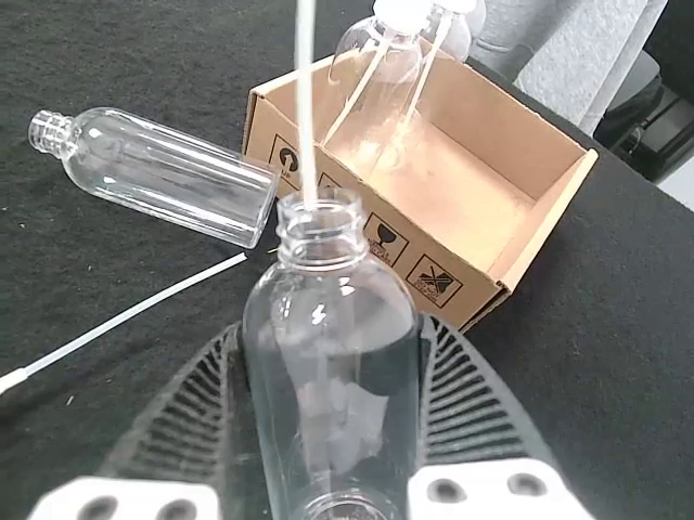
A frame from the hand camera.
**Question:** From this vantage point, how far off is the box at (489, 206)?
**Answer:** 327 mm

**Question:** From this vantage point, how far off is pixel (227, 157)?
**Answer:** 226 mm

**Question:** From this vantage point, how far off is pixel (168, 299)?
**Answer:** 214 mm

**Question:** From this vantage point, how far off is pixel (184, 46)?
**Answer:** 312 mm

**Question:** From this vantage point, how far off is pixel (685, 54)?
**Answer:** 1444 mm

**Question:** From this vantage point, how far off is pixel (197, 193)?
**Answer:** 220 mm

